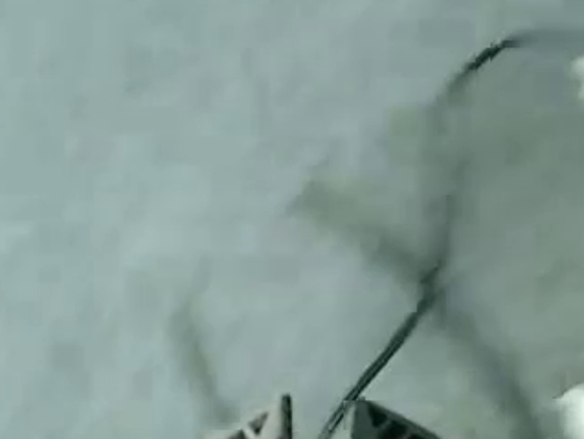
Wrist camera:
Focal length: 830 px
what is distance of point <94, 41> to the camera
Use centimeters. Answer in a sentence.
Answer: The distance between the camera and point <94, 41> comes out to 31.1 centimetres.
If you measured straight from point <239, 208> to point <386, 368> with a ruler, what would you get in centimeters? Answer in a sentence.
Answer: The segment joining point <239, 208> and point <386, 368> has a length of 7.6 centimetres.
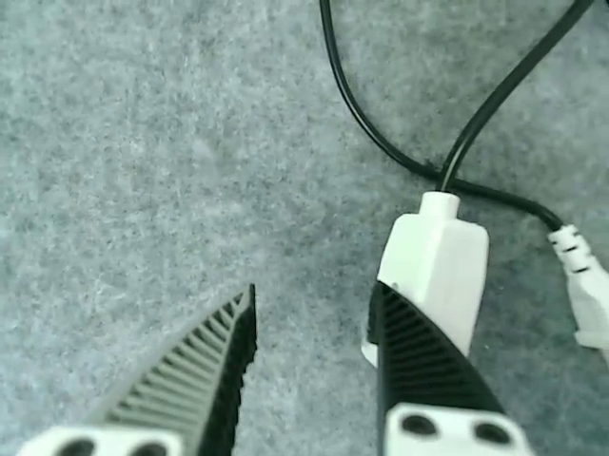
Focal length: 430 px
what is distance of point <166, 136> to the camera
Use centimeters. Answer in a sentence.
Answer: The distance between the camera and point <166, 136> comes out to 14.1 centimetres.
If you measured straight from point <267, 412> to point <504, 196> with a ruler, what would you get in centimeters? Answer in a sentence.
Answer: The segment joining point <267, 412> and point <504, 196> has a length of 10.2 centimetres.
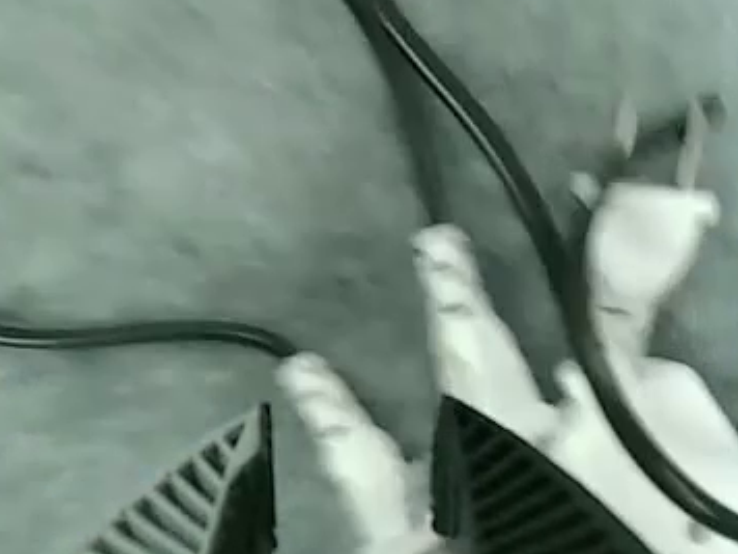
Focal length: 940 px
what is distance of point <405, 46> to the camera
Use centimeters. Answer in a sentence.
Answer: The distance between the camera and point <405, 46> comes out to 15.8 centimetres.
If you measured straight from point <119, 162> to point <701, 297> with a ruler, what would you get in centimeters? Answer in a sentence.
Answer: The segment joining point <119, 162> and point <701, 297> has a length of 10.5 centimetres.
